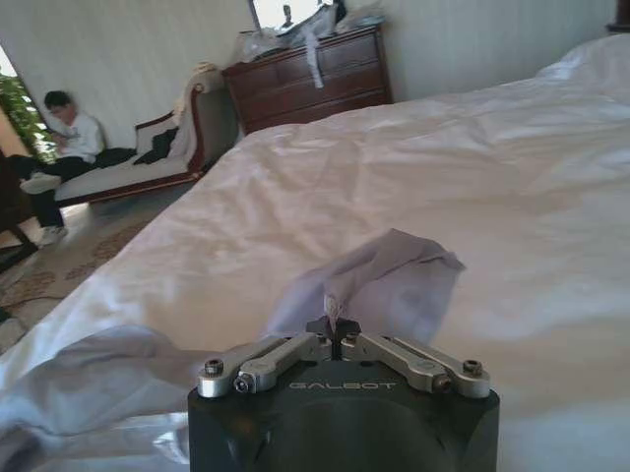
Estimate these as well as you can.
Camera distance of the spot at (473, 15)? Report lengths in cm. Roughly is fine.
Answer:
About 283 cm.
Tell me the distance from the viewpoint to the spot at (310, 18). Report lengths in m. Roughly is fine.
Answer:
About 2.63 m.
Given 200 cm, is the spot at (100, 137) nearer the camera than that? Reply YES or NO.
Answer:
NO.
